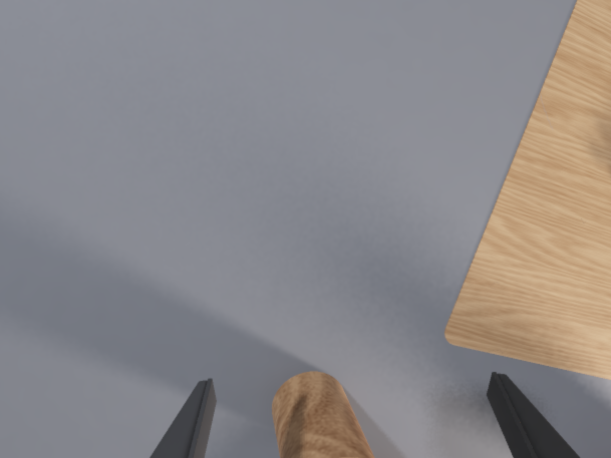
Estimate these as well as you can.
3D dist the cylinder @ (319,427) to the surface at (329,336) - 0.052 m
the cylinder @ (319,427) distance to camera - 0.197 m
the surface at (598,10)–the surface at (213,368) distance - 0.269 m
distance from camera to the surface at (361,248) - 0.229 m
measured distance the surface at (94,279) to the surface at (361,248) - 0.131 m
